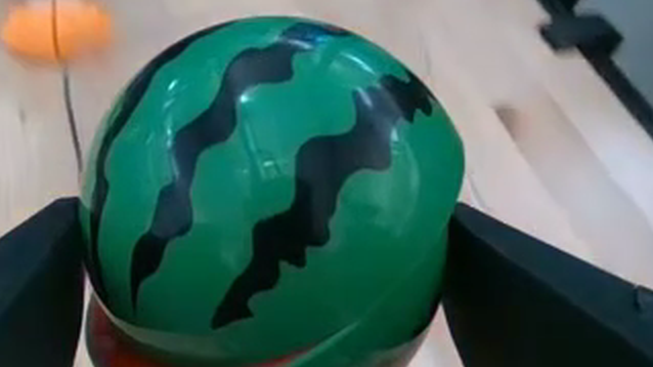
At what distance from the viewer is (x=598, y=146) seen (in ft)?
1.477

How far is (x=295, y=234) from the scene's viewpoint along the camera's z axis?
8.4cm

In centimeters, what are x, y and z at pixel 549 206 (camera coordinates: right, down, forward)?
(12.7, 1.2, 41.6)

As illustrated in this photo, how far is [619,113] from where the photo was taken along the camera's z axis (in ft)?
1.545

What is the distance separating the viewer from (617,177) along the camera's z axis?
43.8 centimetres

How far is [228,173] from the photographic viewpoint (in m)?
0.084

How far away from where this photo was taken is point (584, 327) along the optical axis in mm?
77

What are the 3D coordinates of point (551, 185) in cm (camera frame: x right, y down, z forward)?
(13.2, 0.0, 42.4)

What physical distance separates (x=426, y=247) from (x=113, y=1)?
16.33 inches

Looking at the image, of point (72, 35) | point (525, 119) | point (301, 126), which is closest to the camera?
point (301, 126)

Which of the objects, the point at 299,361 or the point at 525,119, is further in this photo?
the point at 525,119

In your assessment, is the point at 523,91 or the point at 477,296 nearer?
the point at 477,296

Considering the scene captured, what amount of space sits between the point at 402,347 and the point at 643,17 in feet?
7.239

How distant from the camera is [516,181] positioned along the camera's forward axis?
1.384 ft

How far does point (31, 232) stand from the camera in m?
0.088

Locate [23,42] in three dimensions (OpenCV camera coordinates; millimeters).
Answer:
(-195, -91, 397)

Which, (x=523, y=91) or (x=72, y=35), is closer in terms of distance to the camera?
(x=72, y=35)

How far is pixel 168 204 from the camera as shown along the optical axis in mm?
84

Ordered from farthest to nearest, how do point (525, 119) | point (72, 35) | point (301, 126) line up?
point (525, 119), point (72, 35), point (301, 126)

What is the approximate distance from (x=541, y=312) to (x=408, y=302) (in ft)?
0.056

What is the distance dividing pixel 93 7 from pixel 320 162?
0.373m

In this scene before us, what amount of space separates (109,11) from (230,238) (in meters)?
0.405
